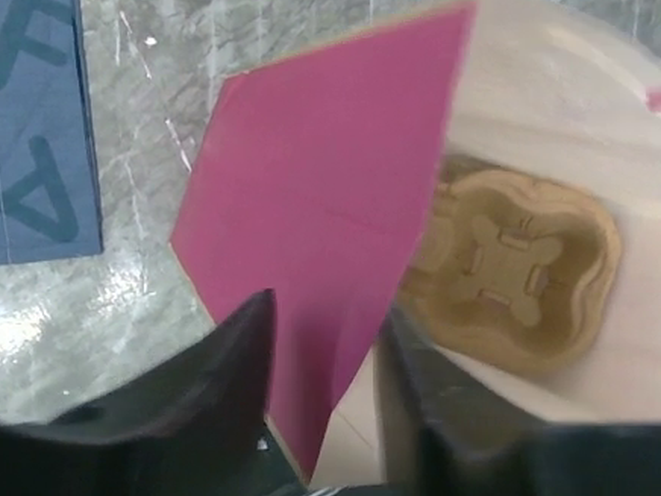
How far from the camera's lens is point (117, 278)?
0.366 meters

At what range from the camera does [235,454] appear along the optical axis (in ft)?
0.313

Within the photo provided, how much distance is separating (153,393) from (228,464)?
0.016 m

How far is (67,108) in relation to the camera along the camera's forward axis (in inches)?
13.11

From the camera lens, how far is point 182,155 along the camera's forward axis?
1.192 feet

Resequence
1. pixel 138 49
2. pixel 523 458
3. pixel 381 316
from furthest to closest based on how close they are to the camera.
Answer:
pixel 138 49
pixel 381 316
pixel 523 458

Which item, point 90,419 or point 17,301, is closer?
point 90,419

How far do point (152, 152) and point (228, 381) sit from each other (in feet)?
0.954

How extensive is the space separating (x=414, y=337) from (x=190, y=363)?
41mm

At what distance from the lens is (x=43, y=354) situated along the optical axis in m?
0.361

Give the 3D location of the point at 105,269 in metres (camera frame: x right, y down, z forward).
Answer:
(-0.136, 0.013, 0.362)

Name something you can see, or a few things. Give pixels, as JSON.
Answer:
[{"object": "moulded cup carrier", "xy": [516, 263]}]

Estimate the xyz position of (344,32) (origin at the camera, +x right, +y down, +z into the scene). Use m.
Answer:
(0.009, -0.139, 0.381)

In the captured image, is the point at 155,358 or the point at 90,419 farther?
the point at 155,358

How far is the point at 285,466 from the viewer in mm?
431

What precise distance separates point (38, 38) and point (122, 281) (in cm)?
14.5

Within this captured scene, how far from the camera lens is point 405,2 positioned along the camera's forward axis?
0.390m

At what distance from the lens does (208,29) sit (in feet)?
1.157
